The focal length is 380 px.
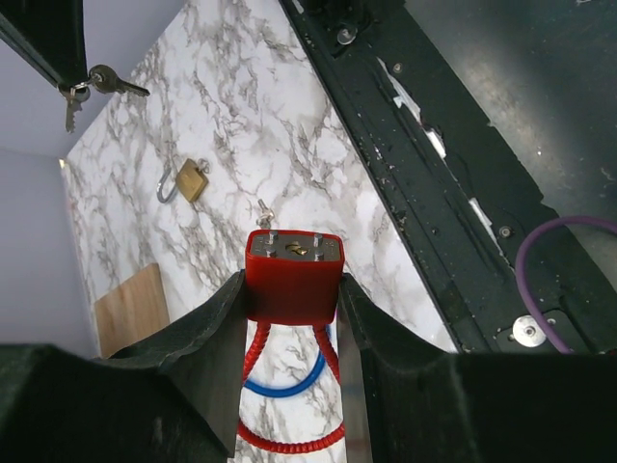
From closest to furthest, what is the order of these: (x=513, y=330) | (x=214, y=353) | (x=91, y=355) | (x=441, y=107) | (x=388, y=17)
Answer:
(x=214, y=353) → (x=513, y=330) → (x=441, y=107) → (x=388, y=17) → (x=91, y=355)

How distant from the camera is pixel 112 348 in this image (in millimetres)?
755

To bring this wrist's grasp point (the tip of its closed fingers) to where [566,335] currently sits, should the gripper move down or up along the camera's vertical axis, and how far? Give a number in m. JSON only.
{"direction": "down", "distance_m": 0.074}

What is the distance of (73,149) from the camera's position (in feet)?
3.123

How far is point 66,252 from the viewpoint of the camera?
0.890 metres

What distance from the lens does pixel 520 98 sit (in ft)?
1.289

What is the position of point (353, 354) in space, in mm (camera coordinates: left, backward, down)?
(-9, -84, 26)

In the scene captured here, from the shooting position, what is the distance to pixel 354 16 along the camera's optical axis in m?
0.509

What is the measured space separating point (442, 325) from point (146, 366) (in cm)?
40.5

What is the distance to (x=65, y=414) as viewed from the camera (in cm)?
4.1

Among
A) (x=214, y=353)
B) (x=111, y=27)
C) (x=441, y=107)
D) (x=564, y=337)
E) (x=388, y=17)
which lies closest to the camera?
(x=214, y=353)

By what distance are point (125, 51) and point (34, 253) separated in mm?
489

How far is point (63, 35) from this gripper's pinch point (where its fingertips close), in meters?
0.175

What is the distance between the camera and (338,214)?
505 mm

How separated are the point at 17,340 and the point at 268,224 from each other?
571mm

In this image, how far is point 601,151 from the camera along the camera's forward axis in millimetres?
351

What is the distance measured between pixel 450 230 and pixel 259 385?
0.348 meters

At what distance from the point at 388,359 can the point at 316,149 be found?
48.7cm

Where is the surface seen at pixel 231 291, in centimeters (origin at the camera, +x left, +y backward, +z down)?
(2.5, -12.0, 1.8)

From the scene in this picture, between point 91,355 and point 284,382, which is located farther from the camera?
point 91,355

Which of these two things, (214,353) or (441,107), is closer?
(214,353)

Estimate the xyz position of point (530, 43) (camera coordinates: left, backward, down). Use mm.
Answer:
(-231, -392, -202)

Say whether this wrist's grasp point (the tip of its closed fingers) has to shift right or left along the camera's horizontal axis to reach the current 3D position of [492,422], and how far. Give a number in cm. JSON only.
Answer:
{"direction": "right", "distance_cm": 2.1}

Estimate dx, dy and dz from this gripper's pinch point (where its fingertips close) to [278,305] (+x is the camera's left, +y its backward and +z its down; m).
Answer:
(0.005, 0.018, 0.005)

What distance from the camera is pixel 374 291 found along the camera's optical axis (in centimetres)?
46.7

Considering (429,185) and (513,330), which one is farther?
(429,185)

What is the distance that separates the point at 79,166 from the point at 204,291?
559 mm
